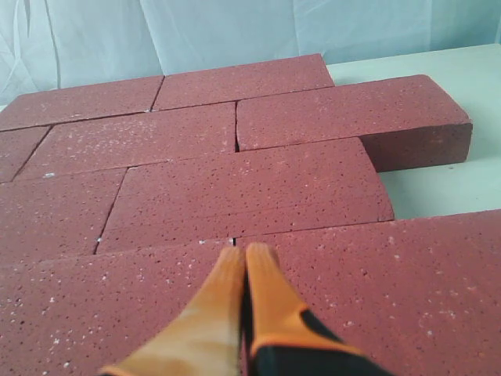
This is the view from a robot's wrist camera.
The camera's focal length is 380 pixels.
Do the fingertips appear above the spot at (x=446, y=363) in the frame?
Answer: Yes.
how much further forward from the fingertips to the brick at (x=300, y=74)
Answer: About 17.3 inches along the axis.
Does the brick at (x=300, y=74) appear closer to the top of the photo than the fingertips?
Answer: Yes.
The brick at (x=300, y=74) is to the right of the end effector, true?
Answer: Yes
